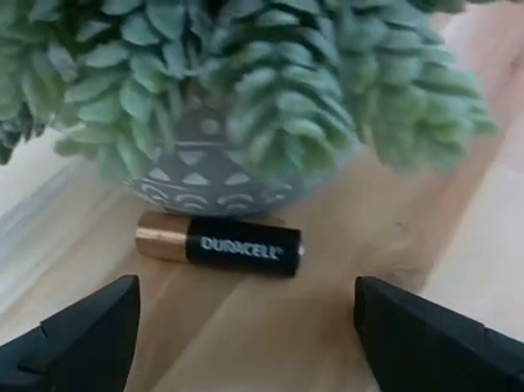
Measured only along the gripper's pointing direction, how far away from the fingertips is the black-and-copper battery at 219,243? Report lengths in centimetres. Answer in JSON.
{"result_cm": 0.7}

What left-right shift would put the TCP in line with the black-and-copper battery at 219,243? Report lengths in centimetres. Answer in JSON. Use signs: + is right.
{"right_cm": -0.8}

